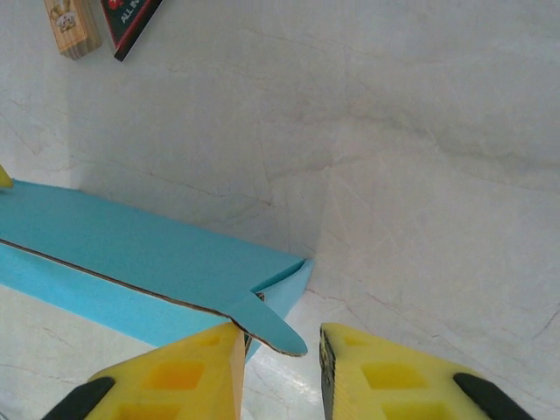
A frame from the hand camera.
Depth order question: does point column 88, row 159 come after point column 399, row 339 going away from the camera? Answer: yes
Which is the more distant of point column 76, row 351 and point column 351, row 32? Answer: point column 76, row 351
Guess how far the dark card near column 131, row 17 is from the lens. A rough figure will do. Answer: 26 centimetres
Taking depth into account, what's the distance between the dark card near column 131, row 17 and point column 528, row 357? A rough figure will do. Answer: 36 centimetres
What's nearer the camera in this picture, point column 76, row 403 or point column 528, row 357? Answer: point column 76, row 403
